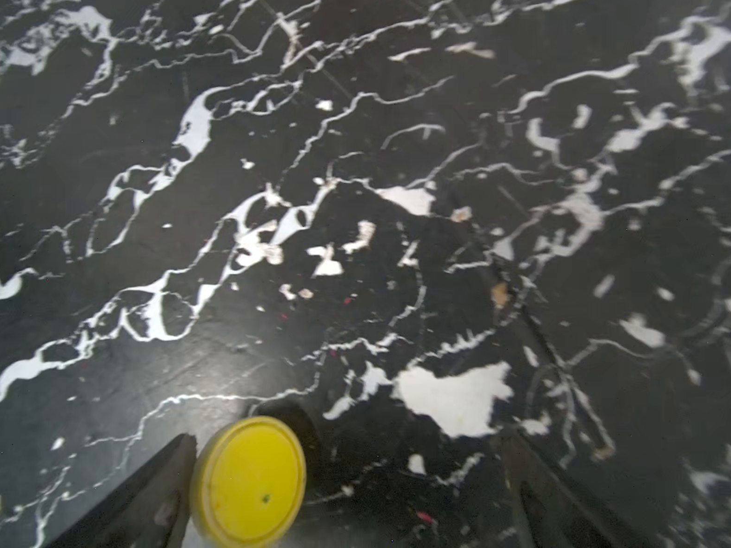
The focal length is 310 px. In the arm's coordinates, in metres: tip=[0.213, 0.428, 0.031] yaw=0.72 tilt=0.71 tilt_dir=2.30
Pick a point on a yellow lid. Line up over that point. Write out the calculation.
Yellow lid: pixel (247, 492)
Spot straight below the gripper: (353, 436)
Offset right in the picture ≈ -0.028 m
Offset up in the picture ≈ -0.007 m
Picture right, in the arm's axes = (cos(yaw), sin(yaw)) = (cos(0.72), sin(0.72)) = (0.752, 0.659)
Picture up, in the arm's axes = (-sin(yaw), cos(yaw)) = (-0.659, 0.752)
Move = offset right * picture right + offset up * picture up = -0.028 * (0.752, 0.659) + (-0.007) * (-0.659, 0.752) = (-0.016, -0.024) m
Target = tip + move = (0.213, 0.428) + (-0.016, -0.024) = (0.197, 0.404) m
Length of the move = sqrt((-0.016)^2 + (-0.024)^2) = 0.029 m
Lined up before the move (within 0.02 m)? 0.029 >= 0.02, so no
